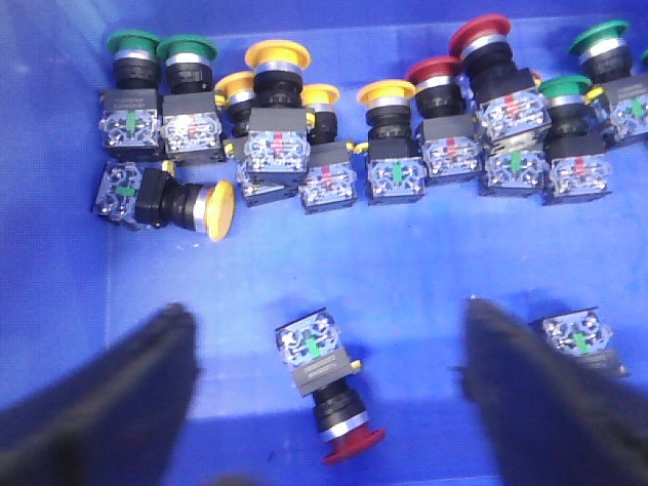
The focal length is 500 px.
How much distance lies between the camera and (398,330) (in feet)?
1.040

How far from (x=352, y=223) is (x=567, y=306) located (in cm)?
14.5

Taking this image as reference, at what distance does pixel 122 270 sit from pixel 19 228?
0.092 metres

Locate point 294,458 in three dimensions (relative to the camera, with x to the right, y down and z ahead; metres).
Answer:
(-0.017, 0.125, 0.299)

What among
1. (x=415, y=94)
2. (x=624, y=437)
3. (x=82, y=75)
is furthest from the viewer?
(x=415, y=94)

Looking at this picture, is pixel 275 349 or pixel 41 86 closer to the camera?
pixel 41 86

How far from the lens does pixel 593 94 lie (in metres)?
0.322

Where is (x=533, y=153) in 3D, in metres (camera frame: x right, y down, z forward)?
(0.130, -0.056, 0.312)

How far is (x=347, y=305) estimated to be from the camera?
31.9cm

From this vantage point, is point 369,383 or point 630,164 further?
point 630,164

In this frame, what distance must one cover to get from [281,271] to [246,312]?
0.033 meters

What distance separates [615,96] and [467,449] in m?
0.236

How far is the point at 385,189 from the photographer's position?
30.9cm

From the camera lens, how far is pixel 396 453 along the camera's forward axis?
0.988 ft

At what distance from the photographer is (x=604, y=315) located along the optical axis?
0.318m

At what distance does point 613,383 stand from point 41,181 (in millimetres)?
255

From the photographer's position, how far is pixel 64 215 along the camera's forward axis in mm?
267

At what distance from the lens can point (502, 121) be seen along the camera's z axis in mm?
287

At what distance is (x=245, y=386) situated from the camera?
308 mm

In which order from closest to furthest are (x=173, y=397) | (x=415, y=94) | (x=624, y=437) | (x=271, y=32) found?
(x=624, y=437), (x=173, y=397), (x=415, y=94), (x=271, y=32)

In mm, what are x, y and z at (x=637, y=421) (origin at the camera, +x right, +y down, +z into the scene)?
(40, 23, 65)

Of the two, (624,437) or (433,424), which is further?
(433,424)

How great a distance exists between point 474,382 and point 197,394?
23.5 centimetres
